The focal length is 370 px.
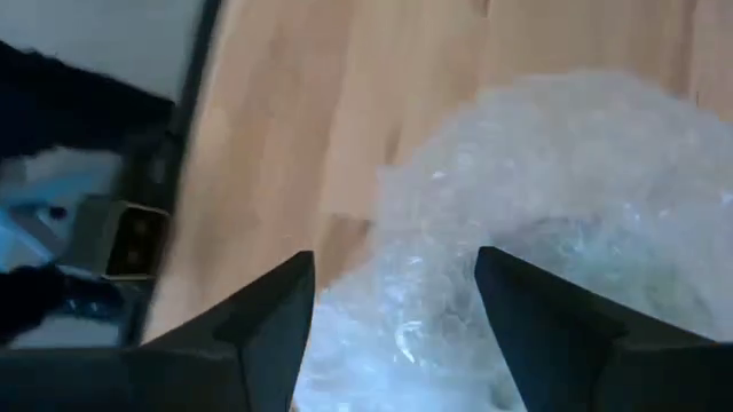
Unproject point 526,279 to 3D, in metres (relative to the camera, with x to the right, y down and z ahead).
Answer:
(0.037, 0.017, 0.084)

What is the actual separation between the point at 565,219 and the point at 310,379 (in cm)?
18.1

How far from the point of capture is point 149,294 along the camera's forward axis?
241mm

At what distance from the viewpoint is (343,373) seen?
22.2cm

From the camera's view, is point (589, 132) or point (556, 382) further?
point (589, 132)

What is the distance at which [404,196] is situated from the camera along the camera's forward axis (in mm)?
233

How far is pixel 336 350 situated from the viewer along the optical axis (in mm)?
224

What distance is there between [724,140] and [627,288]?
0.107m

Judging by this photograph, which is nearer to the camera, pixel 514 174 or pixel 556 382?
pixel 556 382

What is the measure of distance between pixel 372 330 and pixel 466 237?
3.15 inches

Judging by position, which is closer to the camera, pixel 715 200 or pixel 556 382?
pixel 556 382

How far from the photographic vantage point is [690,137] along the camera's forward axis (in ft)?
0.723

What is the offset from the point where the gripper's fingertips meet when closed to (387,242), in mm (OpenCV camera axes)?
(4, 3, 121)

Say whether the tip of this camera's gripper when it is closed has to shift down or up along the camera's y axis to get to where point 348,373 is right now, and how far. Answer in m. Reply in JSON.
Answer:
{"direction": "down", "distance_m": 0.082}

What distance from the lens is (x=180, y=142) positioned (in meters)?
0.255

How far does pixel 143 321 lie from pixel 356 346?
0.141 meters

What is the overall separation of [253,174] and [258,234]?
4.0 cm

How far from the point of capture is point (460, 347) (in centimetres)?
21.6

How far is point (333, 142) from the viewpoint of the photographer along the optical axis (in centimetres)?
24.3

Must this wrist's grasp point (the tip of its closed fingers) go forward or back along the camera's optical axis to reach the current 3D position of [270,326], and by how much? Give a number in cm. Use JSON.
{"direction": "back", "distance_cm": 4.2}

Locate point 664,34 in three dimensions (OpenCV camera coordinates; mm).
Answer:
(189, -108, 230)

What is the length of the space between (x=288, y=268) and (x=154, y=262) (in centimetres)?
18.6

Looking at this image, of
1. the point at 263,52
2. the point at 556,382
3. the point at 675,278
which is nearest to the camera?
the point at 556,382

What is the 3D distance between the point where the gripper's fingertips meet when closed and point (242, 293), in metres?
0.049

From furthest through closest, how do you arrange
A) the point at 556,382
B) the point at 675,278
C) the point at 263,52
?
the point at 263,52 → the point at 675,278 → the point at 556,382

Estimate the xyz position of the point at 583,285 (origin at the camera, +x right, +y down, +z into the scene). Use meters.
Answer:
(0.128, 0.046, 0.214)

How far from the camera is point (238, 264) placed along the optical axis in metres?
0.238
